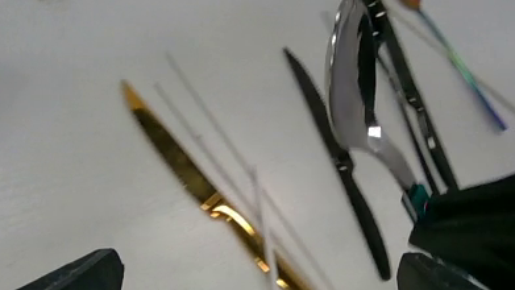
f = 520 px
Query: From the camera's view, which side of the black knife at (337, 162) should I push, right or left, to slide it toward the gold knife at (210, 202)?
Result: right
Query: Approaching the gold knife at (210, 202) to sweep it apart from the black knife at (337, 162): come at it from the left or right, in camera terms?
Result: right
